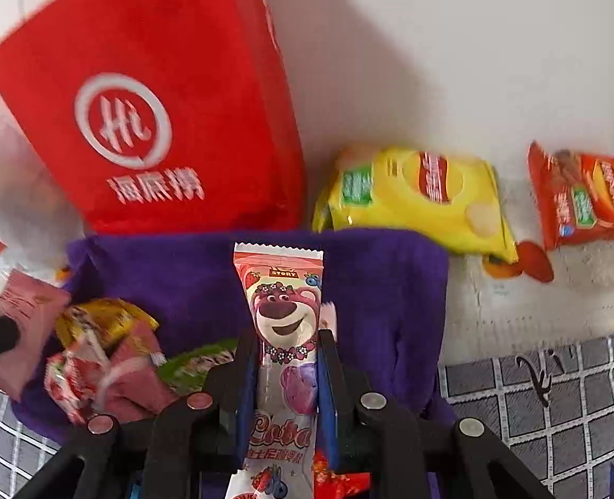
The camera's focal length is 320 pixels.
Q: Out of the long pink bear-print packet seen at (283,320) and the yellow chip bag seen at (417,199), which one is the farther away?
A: yellow chip bag
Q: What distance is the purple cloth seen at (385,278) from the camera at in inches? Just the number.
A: 9.7
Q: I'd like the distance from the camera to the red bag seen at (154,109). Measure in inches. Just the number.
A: 7.5
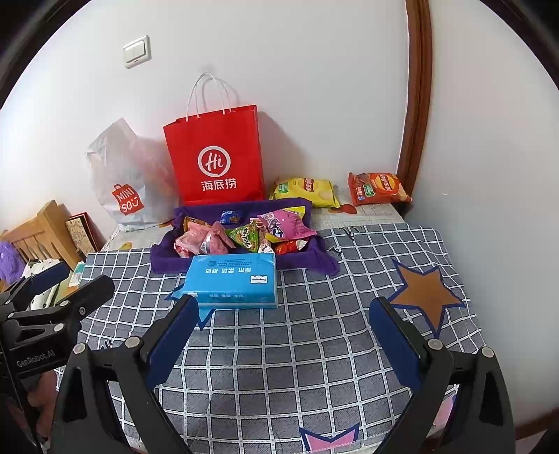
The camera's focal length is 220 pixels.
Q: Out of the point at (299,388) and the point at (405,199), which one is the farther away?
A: point at (405,199)
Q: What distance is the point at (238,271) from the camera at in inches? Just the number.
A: 13.5
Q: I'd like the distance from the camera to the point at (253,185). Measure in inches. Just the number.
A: 21.0
